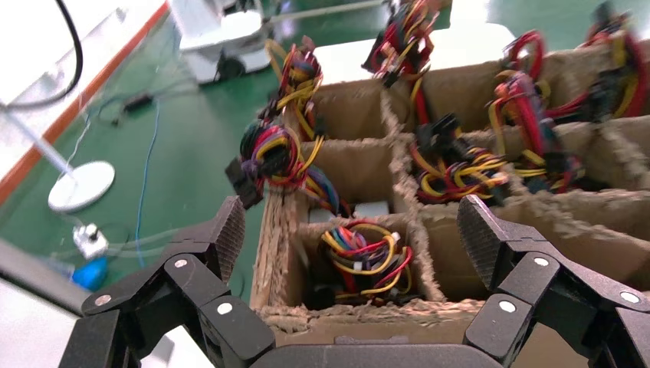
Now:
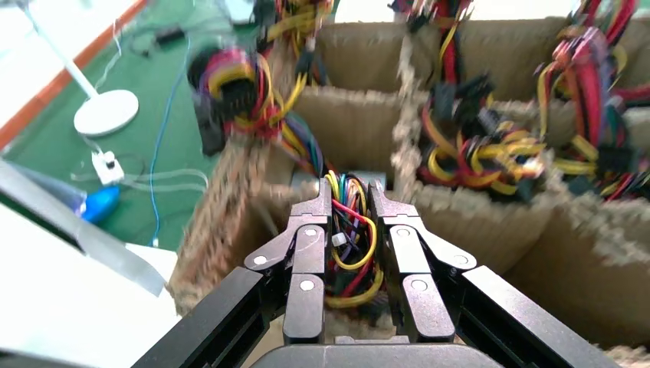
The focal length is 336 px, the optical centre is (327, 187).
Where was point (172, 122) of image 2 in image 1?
[151, 185]
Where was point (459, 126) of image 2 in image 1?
[439, 155]
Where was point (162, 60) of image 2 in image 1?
[132, 127]
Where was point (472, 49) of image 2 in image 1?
[435, 93]
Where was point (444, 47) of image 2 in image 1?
[414, 95]
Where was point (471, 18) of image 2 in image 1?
[430, 69]
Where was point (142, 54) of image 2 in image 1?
[111, 124]
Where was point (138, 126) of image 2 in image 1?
[115, 194]
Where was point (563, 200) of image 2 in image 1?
[526, 198]
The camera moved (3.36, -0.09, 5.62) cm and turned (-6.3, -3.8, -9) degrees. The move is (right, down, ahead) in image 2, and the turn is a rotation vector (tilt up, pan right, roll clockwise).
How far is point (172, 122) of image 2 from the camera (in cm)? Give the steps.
In image 1: (151, 185)
Lens distortion: small
Without the rotation = (151, 185) rotated by (6.3, 3.8, 9) degrees = (182, 123)
Disparity in x = 182 - 172 = 10 px
Pixels from centre = 182 - 327 = -145 px
Depth = (focal length · move right - pixels from centre · move ahead) / disparity = (336 · 3.36 - (-145) · 5.62) / 10 = (1128.96 - (-814.9)) / 10 = 1943.86 / 10 = 194.4 cm
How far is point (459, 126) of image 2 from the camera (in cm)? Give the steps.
In image 1: (439, 155)
Lens distortion: small
Without the rotation = (439, 155) rotated by (6.3, 3.8, 9) degrees = (473, 137)
Disparity in x = 473 - 459 = 14 px
Pixels from centre = 473 - 327 = 146 px
Depth = (focal length · move right - pixels from centre · move ahead) / disparity = (336 · 3.36 - 146 · 5.62) / 14 = (1128.96 - 820.52) / 14 = 308.44 / 14 = 22.0 cm
